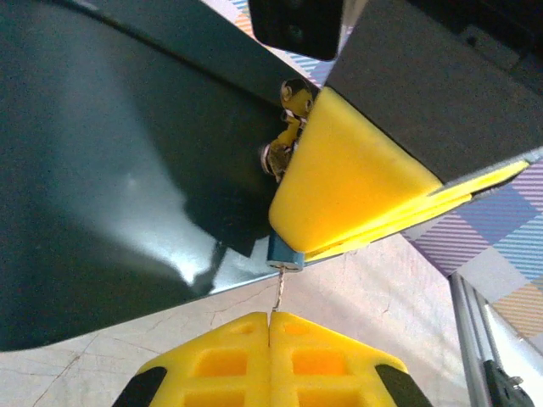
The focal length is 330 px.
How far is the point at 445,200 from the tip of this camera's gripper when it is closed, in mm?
61

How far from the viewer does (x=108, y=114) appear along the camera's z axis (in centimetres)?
6.5

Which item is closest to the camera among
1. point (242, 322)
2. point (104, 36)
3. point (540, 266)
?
point (104, 36)

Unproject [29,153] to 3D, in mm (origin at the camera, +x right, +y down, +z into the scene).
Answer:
(-41, -9, 56)

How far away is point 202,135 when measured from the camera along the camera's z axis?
84mm

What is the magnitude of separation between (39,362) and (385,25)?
17.4 centimetres

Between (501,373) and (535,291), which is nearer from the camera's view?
(501,373)

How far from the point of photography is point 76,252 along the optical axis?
64 millimetres

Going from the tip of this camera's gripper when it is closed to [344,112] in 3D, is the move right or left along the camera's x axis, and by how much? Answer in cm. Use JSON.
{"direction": "right", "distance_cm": 1.7}

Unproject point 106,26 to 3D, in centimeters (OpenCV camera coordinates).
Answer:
(-3.0, -3.3, 6.1)

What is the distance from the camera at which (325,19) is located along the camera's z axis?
0.454 ft

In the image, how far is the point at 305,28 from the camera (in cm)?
14.5

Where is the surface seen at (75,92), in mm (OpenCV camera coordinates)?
(-35, -20, 60)

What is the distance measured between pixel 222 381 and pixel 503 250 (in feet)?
2.148

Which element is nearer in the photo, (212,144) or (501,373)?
(212,144)

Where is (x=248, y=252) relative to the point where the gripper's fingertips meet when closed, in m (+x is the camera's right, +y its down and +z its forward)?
(-0.007, -0.020, 0.011)

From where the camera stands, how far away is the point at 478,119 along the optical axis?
0.230ft

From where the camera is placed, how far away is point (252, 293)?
24.3cm

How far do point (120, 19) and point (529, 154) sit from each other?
87mm

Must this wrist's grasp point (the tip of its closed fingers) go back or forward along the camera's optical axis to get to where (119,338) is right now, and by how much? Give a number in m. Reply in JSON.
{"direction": "forward", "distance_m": 0.071}

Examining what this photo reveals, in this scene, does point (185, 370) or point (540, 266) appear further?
point (540, 266)

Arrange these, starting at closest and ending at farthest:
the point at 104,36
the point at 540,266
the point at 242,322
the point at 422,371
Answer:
the point at 104,36, the point at 242,322, the point at 422,371, the point at 540,266

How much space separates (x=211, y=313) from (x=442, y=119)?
0.584 ft

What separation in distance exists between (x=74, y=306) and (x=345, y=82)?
2.96 inches

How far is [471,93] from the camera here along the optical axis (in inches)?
2.80

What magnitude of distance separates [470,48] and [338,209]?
46 mm

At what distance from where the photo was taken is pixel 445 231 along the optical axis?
0.592m
